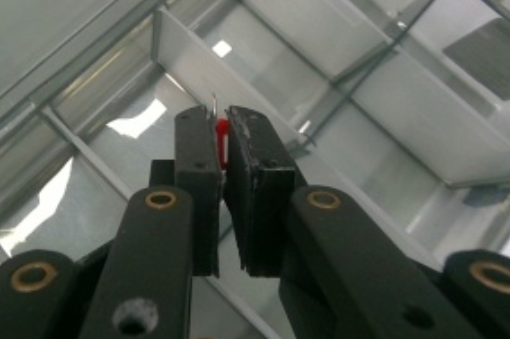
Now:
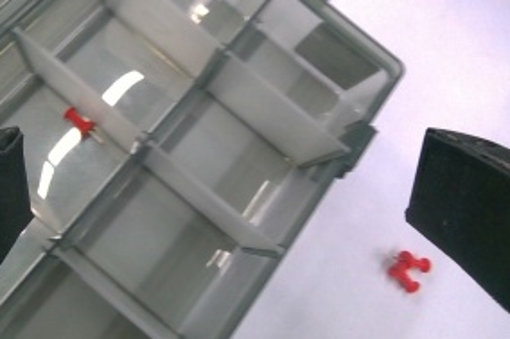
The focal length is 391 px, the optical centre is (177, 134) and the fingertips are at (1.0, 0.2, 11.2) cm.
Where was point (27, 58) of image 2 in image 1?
[157, 43]
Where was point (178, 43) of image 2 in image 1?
[319, 35]
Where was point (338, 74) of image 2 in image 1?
[500, 81]
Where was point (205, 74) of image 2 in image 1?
[348, 72]
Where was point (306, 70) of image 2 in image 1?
[455, 76]
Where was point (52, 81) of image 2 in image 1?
[179, 70]
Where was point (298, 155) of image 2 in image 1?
[452, 173]
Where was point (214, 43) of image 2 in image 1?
[381, 36]
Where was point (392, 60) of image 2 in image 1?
out of view
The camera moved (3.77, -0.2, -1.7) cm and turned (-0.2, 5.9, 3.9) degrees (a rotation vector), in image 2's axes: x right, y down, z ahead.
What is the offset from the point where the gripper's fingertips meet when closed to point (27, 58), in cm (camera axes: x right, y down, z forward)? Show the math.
Same point in image 1: (157, 43)
Lens distortion: small
Without the rotation = (157, 43) rotated by (0.2, -5.9, -3.9) degrees = (110, 43)
Disparity in x = 110 − 27 = 83 px
Pixels from centre = 110 − 177 = -67 px
Depth = (focal length × move right − pixels from centre × move ahead) / disparity = (391 × 3.77 − (-67) × (-1.7)) / 83 = (1474.07 − 113.9) / 83 = 1360.17 / 83 = 16.4 cm
Right of the camera = (x − centre x) × depth / focal length = (27 − 177) × 16.4 / 391 = -6.3 cm
Down from the camera = (y − centre y) × depth / focal length = (58 − 134) × 16.4 / 391 = -3.2 cm
From the fingertips = (right, down, depth) − fingertips = (-6.3, -3.2, 16.4) − (1.0, 0.2, 11.2) = (-7.3, -3.4, 5.2) cm
Between the fingers? no
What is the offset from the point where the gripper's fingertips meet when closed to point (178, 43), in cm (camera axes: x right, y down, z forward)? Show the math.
Same point in image 1: (319, 35)
Lens distortion: small
Without the rotation = (319, 35) rotated by (0.2, -5.9, -3.9) degrees = (268, 29)
Disparity in x = 268 − 178 = 90 px
Pixels from centre = 268 − 177 = 91 px
Depth = (focal length × move right − pixels from centre × move ahead) / disparity = (391 × 3.77 − 91 × (-1.7)) / 90 = (1474.07 − (-154.7)) / 90 = 1628.77 / 90 = 18.1 cm
Right of the camera = (x − centre x) × depth / focal length = (178 − 177) × 18.1 / 391 = 0.0 cm
Down from the camera = (y − centre y) × depth / focal length = (43 − 134) × 18.1 / 391 = -4.2 cm
From the fingertips = (right, down, depth) − fingertips = (0.0, -4.2, 18.1) − (1.0, 0.2, 11.2) = (-1.0, -4.4, 6.9) cm
Between the fingers? no
